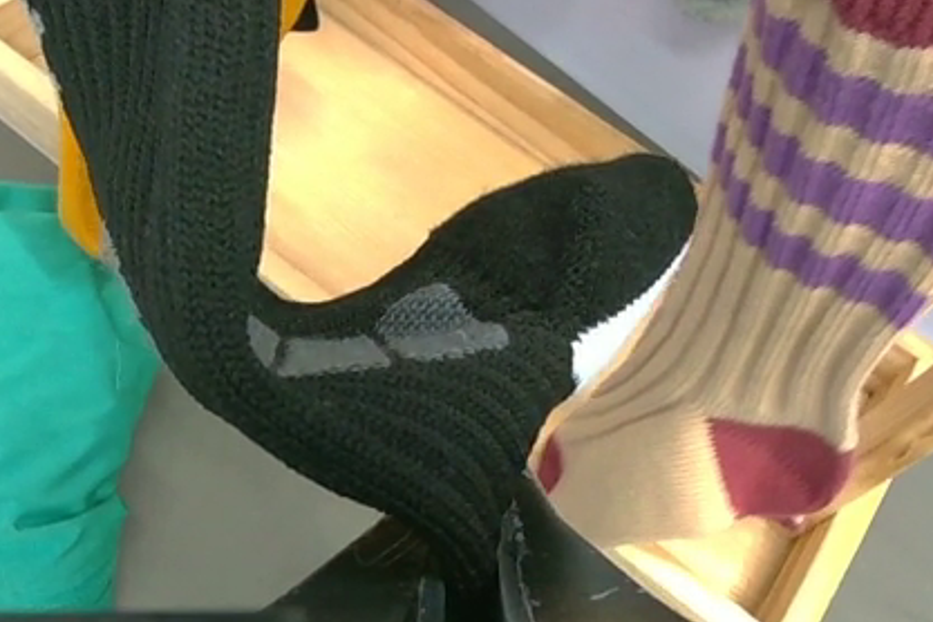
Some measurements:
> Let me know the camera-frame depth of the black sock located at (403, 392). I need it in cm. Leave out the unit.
9.3
